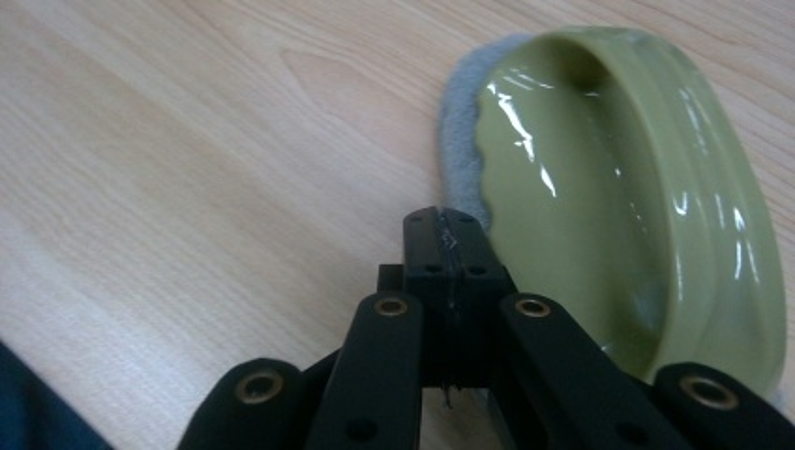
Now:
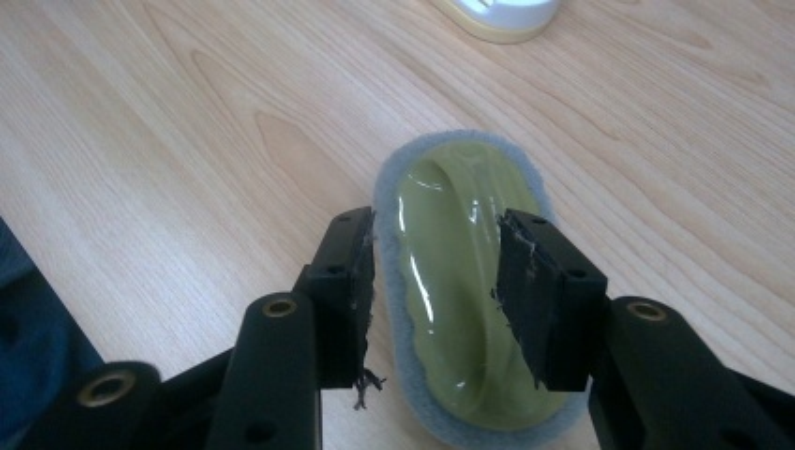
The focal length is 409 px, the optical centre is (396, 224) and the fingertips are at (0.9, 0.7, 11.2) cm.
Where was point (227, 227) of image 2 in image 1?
[275, 203]
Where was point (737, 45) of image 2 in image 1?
out of view
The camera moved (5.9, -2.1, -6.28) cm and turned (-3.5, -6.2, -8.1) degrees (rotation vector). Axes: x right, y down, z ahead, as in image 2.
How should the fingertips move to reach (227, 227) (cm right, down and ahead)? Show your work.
In image 1: (275, 203)
Lens distortion: small
Without the rotation = (275, 203) rotated by (3.5, 6.2, 8.1) degrees = (327, 165)
Disparity in x = 327 − 227 = 100 px
Pixels from centre = 327 − 396 = -69 px
Depth = (focal length × move right − pixels from centre × move ahead) ÷ disparity = (409 × 5.9 − (-69) × (-6.28)) ÷ 100 = (2413.1 − 433.32) ÷ 100 = 1979.78 ÷ 100 = 19.8 cm
Right of the camera = (x − centre x) × depth ÷ focal length = (227 − 396) × 19.8 ÷ 409 = -8.2 cm
Down from the camera = (y − centre y) × depth ÷ focal length = (227 − 224) × 19.8 ÷ 409 = 0.1 cm
Offset = (right, down, depth) − fingertips = (-8.2, 0.1, 19.8) − (0.9, 0.7, 11.2) = (-9.1, -0.6, 8.6) cm
Would closing now pinch that exact spot? no
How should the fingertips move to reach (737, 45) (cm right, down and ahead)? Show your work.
In image 1: out of view, so can't triangulate
Depth ≈ 24.4 cm
Right of the camera ≈ 20.5 cm
Down from the camera ≈ -10.8 cm
Offset = (right, down, depth) − fingertips = (20.5, -10.8, 24.4) − (0.9, 0.7, 11.2) = (19.6, -11.5, 13.2) cm
Would closing now pinch that exact spot? no
